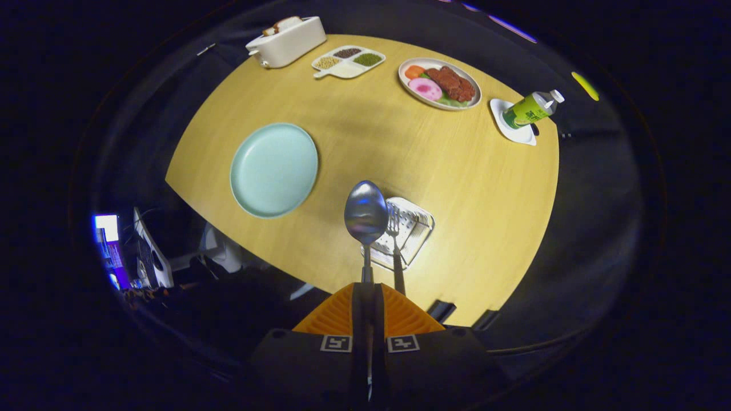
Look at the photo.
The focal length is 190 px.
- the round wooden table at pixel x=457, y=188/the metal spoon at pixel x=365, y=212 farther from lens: The round wooden table.
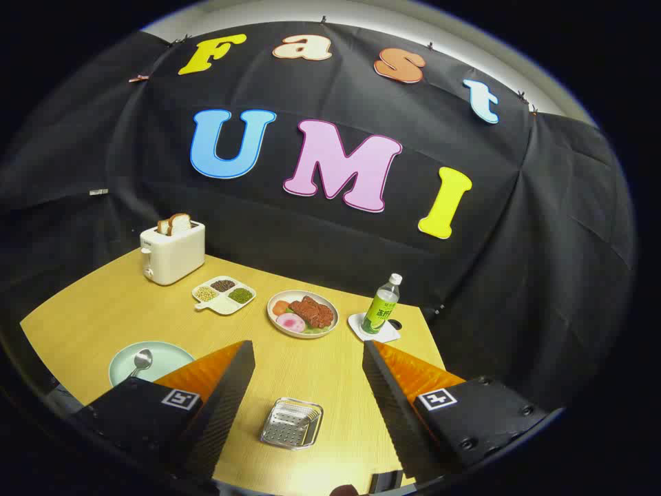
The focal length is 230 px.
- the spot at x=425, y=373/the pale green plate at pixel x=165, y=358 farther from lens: The pale green plate at pixel x=165, y=358.
